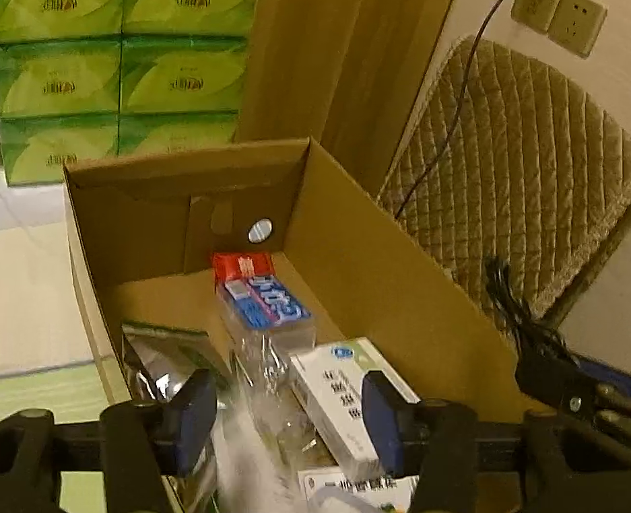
In three-dimensional space, how far apart are the box @ (404, 267) and the medicine pack @ (343, 388)?
0.097 meters
What is the Euclidean distance between the foil pouch @ (161, 355) and pixel (52, 157)?
0.284 meters
Let me know the depth of the medicine pack @ (343, 388).
0.346 meters
The foil pouch @ (161, 355) is how far from the camera?
0.330 meters
Which is more close to camera, pixel (52, 157) or the box @ (404, 267)?
The box @ (404, 267)
So how far away from us is pixel (121, 150) in this picture?
0.504 meters
